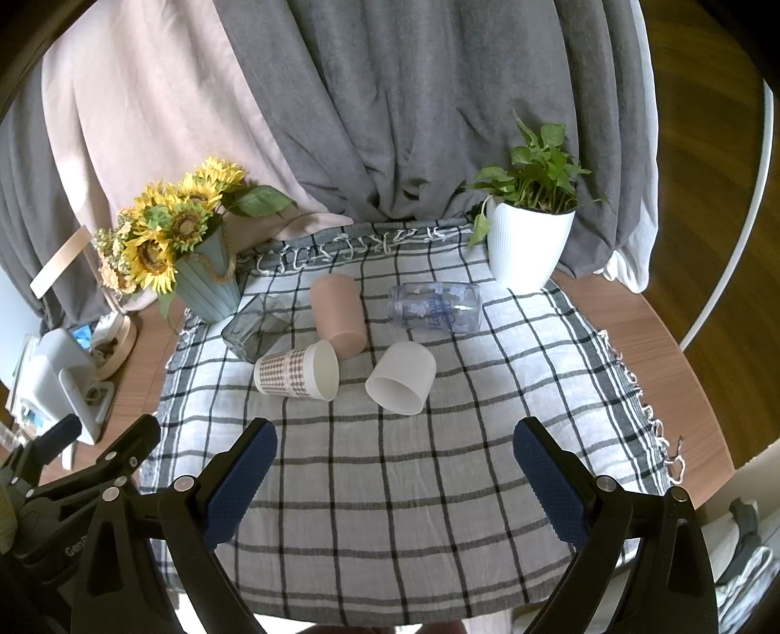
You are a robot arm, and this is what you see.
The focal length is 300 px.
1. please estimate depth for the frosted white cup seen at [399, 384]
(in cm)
about 29.9 centimeters
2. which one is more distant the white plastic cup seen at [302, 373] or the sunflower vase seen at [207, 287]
the sunflower vase
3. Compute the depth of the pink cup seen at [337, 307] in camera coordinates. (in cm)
about 38.6 centimeters
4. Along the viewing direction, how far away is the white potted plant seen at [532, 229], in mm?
about 363 millimeters
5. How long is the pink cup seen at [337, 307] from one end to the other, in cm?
about 12.1 centimeters
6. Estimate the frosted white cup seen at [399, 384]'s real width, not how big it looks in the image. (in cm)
about 6.2 centimeters
